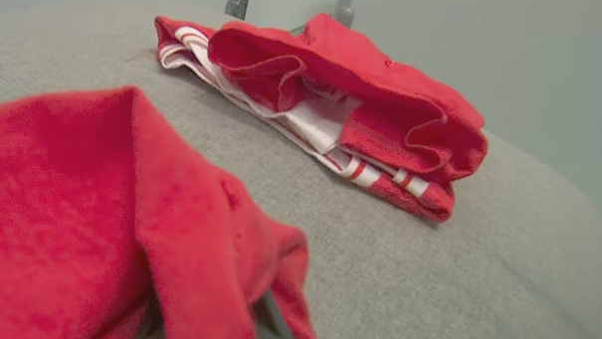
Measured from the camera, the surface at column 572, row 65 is 1.00 metres away.
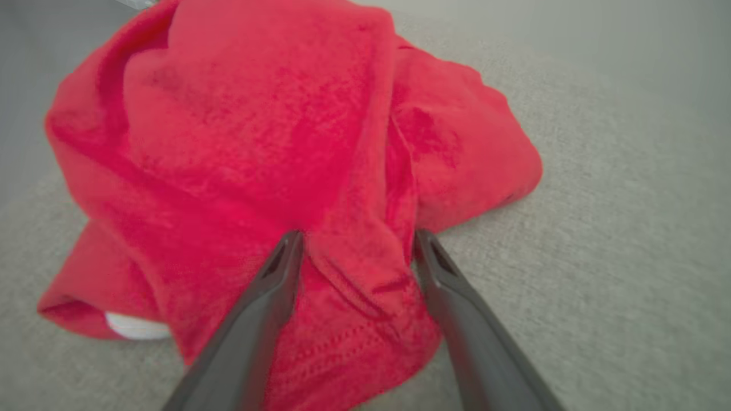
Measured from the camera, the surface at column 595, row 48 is 0.44 metres away.
